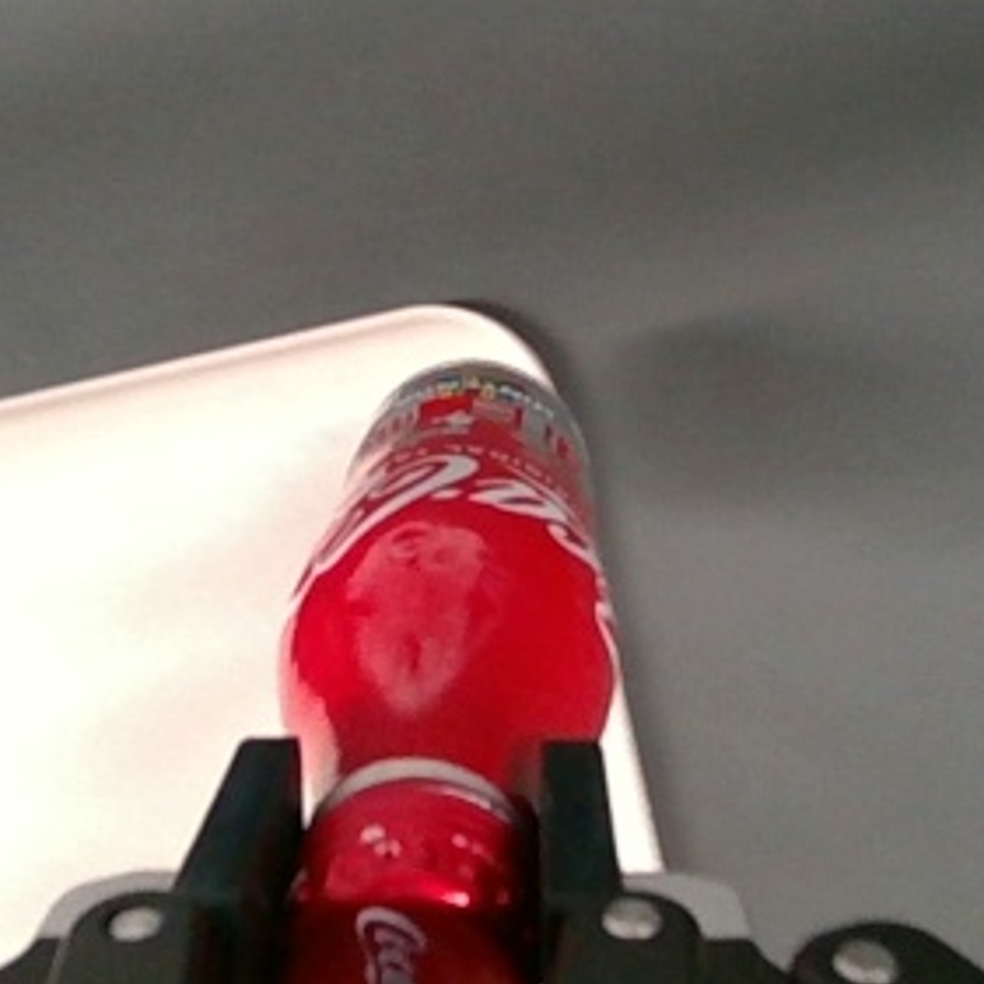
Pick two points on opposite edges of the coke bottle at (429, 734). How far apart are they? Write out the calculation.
True span ≈ 3.8 cm
Endpoints: (288, 733), (599, 737)
Span in pixels = √((599 - 288)² + (737 - 733)²) = 311 px
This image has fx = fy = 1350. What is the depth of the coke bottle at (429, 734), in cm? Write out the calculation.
Depth = focal length · true span / span in pixels = 1350 · 3.8 / 311 = 16.5 cm
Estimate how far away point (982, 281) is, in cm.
36.5
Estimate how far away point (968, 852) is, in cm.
38.3
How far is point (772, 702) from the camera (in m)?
0.39
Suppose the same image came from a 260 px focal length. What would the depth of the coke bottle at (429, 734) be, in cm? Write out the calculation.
Depth = focal length · true span / span in pixels = 260 · 3.8 / 311 = 3.2 cm
